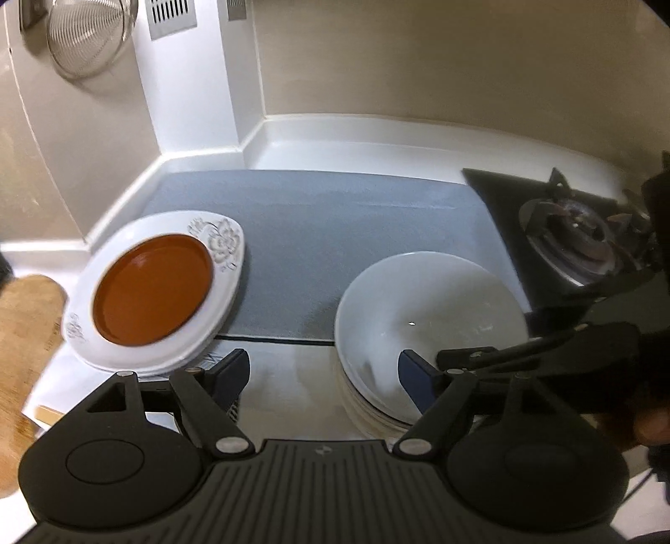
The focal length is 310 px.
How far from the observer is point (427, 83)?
46.1cm

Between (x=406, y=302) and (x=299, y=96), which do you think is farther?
(x=299, y=96)

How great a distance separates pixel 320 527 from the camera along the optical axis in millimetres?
38

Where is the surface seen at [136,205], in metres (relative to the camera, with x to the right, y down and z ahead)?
(-0.284, -0.111, 0.395)

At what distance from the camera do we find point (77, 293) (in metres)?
0.275

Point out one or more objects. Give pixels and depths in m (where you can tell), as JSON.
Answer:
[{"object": "grey mat", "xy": [318, 226], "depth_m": 0.379}, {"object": "white bowl", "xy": [426, 317], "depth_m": 0.193}, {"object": "metal strainer", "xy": [87, 37]}, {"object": "wooden board", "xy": [25, 334]}, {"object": "brown plate", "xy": [153, 288], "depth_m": 0.300}]

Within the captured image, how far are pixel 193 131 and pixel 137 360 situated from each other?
0.370 m

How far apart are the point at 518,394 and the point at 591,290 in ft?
0.478

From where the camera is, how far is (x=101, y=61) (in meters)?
0.237

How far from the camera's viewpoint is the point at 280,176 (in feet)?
1.478

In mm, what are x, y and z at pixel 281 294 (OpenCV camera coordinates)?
(-44, 16, 312)

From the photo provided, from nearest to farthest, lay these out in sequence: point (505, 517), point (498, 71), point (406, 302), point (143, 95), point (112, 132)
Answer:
1. point (505, 517)
2. point (406, 302)
3. point (112, 132)
4. point (143, 95)
5. point (498, 71)

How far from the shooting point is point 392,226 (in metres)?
0.374

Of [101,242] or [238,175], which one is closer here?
[101,242]

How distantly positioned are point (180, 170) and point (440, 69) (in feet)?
1.617

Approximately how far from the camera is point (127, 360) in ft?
0.757

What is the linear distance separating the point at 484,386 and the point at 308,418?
6.63 inches

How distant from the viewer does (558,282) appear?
30.5cm
